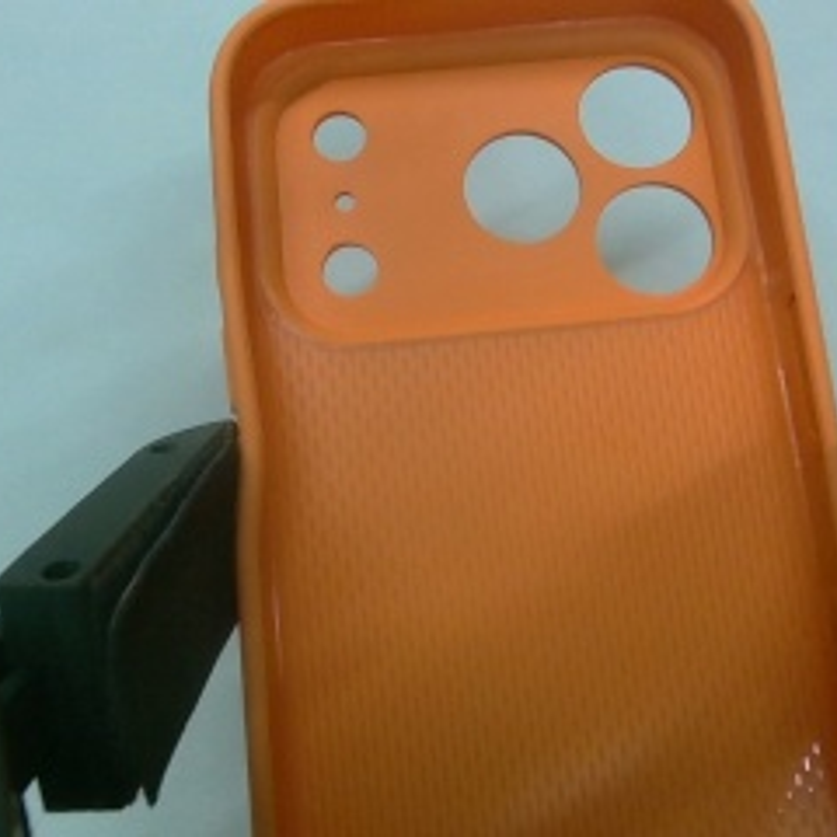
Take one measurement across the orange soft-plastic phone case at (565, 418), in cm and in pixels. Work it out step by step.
Real size ≈ 6.8 cm
Opposite edges: (240, 438), (832, 403)
Size in the image = sqrt((832 - 240)^2 + (438 - 403)^2) = 593 px
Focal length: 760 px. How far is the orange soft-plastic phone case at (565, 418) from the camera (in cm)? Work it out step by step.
Depth = focal length * real size / size in the image = 760 * 6.8 / 593 = 8.7 cm
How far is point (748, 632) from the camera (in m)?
0.086
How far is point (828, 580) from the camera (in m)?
0.086
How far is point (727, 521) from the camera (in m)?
0.089
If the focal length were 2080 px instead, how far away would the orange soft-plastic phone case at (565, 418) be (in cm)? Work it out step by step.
Depth = focal length * real size / size in the image = 2080 * 6.8 / 593 = 23.9 cm
